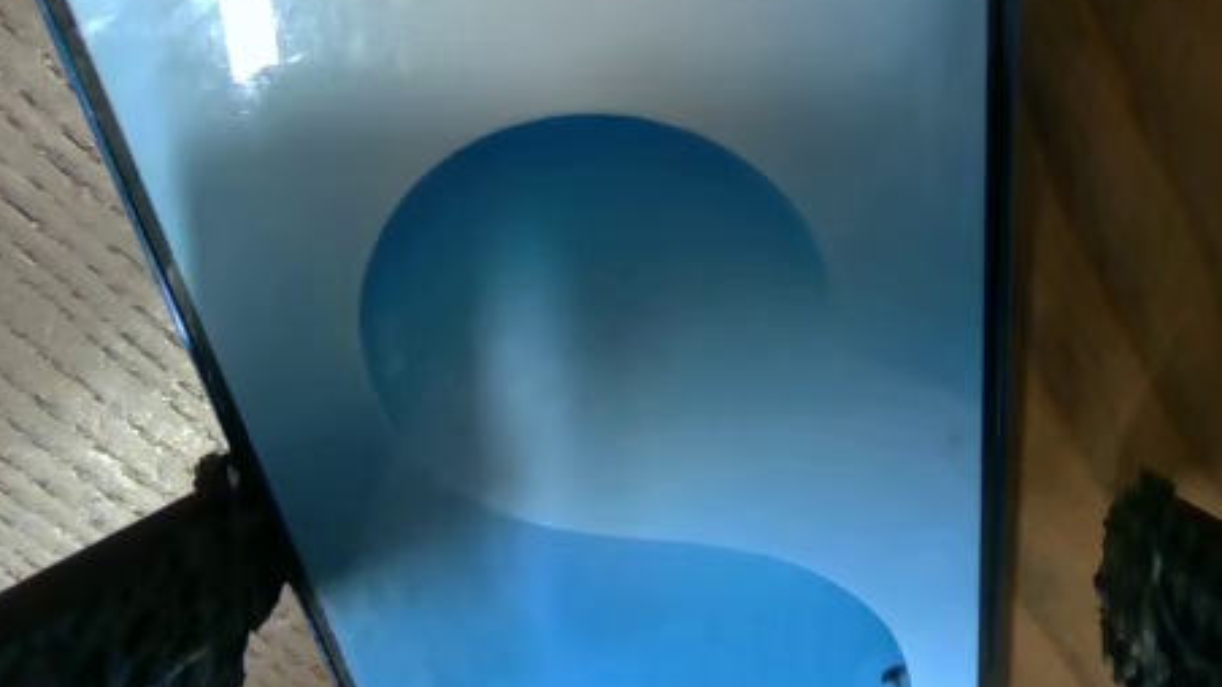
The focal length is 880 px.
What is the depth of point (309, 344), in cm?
8.0
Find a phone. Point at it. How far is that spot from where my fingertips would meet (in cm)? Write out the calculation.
Where the fingertips would meet: pixel (678, 542), depth: about 9.5 cm
Phone: pixel (528, 14), depth: about 6.8 cm
Ahead = object depth - fingertip depth = 6.8 - 9.5 = -2.7 cm
Right of the fingertips: about -1.1 cm
Down from the fingertips: about -5.1 cm
Distance = sqrt(ahead^2 + right^2 + down^2) = sqrt((-2.7)^2 + (-1.1)^2 + (-5.1)^2) = 5.9 cm
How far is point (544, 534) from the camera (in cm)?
9.0
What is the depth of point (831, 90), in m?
0.07
